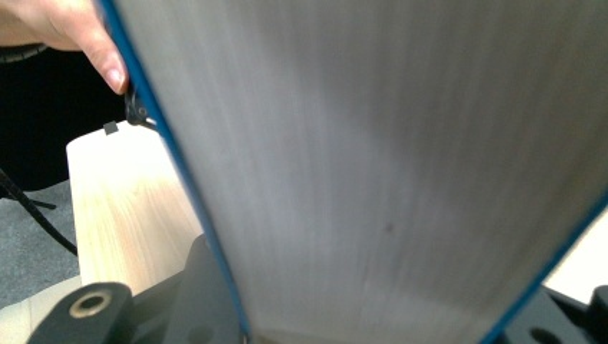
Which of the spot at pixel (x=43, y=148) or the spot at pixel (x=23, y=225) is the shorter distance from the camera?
spot at pixel (x=43, y=148)
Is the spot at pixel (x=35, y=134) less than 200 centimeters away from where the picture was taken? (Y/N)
Y
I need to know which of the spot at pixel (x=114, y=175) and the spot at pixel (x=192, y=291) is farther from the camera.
spot at pixel (x=114, y=175)
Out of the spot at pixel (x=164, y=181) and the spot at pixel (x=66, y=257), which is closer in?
spot at pixel (x=164, y=181)
